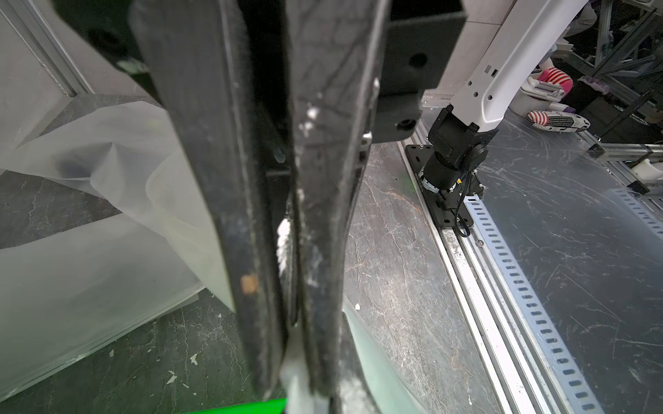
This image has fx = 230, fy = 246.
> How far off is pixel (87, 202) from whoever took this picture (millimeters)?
About 363 mm.
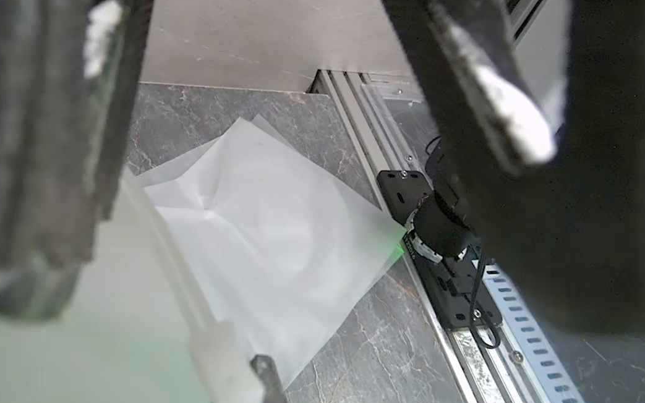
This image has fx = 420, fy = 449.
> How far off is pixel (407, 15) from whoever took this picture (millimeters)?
About 85 mm.
